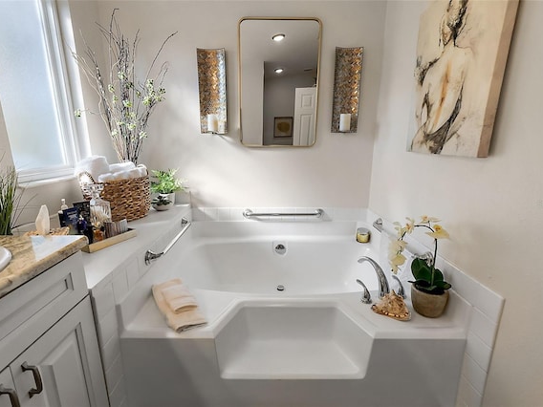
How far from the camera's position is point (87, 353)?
2.95 ft

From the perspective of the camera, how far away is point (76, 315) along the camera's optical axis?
2.76 feet

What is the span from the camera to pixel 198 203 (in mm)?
2159

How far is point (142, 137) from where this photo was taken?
6.08 ft

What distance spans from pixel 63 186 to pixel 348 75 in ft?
6.34

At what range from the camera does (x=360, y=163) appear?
211cm

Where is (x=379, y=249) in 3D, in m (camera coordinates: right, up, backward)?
(0.76, -0.33, -1.93)

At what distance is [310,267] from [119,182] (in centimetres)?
146

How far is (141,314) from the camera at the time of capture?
1.22m

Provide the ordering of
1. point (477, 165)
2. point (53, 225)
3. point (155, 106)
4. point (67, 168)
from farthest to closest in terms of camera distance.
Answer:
point (155, 106) > point (67, 168) > point (53, 225) > point (477, 165)

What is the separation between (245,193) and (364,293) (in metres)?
1.16

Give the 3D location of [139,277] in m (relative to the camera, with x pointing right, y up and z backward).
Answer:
(-0.62, -0.35, -1.25)

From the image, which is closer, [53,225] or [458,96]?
[458,96]

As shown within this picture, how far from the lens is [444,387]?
1.20m

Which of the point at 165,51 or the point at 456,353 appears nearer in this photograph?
the point at 456,353

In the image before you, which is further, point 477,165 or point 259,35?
point 259,35

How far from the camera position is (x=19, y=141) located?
1.37 m

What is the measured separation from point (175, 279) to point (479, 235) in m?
1.41

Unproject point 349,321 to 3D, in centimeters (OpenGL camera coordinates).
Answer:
(35, -54, -124)

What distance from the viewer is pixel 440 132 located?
126 cm

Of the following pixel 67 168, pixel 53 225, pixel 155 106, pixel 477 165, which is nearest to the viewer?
pixel 477 165

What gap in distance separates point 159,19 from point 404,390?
2550 mm

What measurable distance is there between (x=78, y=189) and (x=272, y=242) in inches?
52.8
